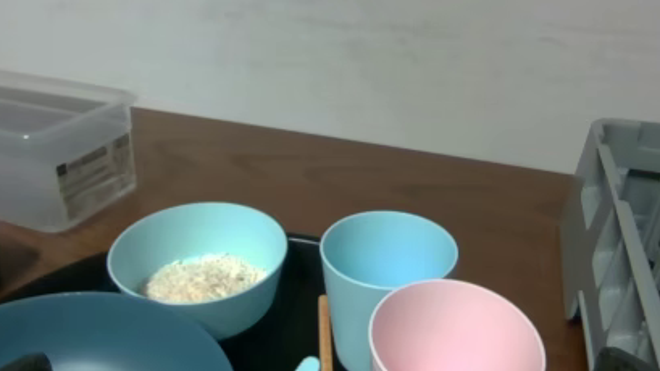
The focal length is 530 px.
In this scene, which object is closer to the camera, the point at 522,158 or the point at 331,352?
the point at 331,352

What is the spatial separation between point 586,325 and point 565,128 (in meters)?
0.308

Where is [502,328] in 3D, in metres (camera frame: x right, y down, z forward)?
(0.081, 0.067, 0.245)

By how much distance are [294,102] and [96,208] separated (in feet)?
0.930

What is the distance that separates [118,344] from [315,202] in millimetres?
253

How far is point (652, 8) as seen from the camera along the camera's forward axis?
49.8 cm

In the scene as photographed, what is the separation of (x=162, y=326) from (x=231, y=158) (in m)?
0.329

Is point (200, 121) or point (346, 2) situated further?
point (200, 121)

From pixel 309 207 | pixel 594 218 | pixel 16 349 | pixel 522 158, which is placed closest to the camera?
pixel 16 349

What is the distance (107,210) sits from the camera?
1.619 ft

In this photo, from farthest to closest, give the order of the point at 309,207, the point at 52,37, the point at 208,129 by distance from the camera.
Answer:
the point at 52,37 → the point at 208,129 → the point at 309,207

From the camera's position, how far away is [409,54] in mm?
589

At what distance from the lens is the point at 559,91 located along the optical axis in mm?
554

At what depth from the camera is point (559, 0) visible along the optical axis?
0.519 meters

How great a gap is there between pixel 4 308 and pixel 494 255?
0.357m

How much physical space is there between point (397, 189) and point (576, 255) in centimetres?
20.1

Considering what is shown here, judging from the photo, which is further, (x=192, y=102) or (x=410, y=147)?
(x=192, y=102)

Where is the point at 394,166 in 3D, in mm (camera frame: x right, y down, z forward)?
(73, -20, 593)

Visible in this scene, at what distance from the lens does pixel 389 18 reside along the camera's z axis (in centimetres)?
58.1

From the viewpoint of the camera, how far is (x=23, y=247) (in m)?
0.436

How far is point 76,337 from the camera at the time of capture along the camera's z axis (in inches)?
11.85

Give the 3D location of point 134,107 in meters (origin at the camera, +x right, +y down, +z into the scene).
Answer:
(-0.283, -0.113, 0.758)

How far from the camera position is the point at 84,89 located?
1.724 feet
